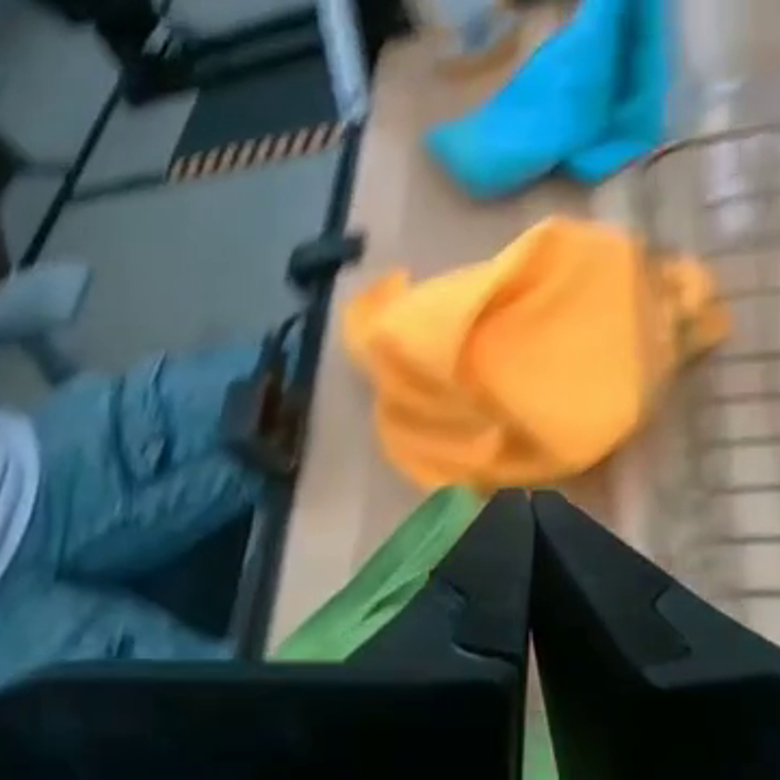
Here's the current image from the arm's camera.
> So is the green cloth at (380, 592) left of the fingers, or right of them?
Left.
> Project the fingertip-to-orange cloth at (518, 354) vector onto the approach axis: how long is it?
22.9 cm.
> Verify: TCP axis passes within 3 cm of the orange cloth at (518, 354). Answer yes or no.
No.
> How far above or below the gripper's pointing line does the green cloth at (380, 592) sit in the in-hand camera?
Down: 13.3 cm.
> After a 8 cm push forward along its pointing axis, is the end effector still shy of the green cloth at (380, 592)? Answer yes or no.
Yes.
